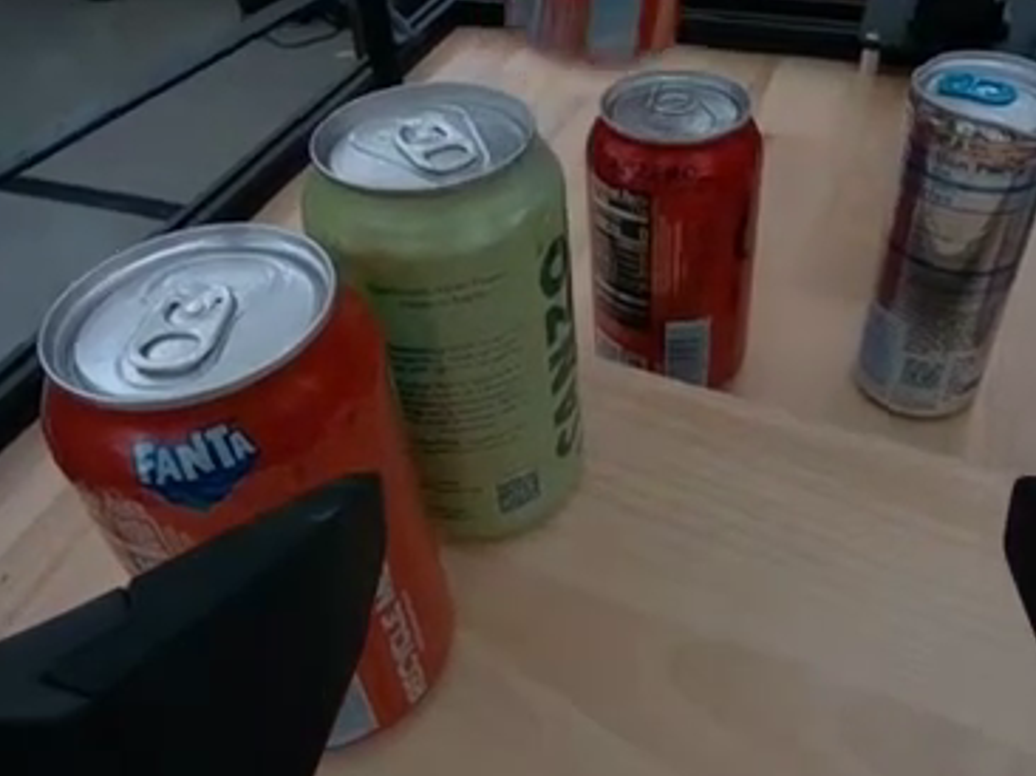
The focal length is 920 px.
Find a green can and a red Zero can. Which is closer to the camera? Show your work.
Green can: at (437, 185), depth: about 20.7 cm
Red Zero can: at (210, 349), depth: about 16.7 cm
Depths: 16.7 < 20.7
Closer to the camera: red Zero can
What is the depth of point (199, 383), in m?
0.16
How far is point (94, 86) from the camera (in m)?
2.53
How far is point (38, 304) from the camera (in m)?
1.82
